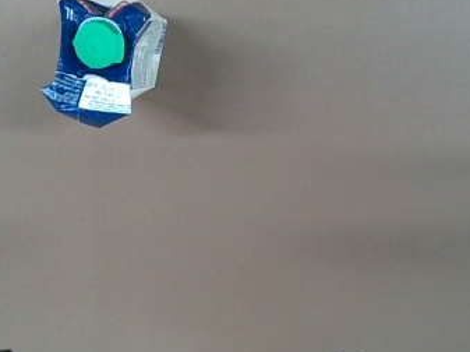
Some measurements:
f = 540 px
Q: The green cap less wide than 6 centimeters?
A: yes
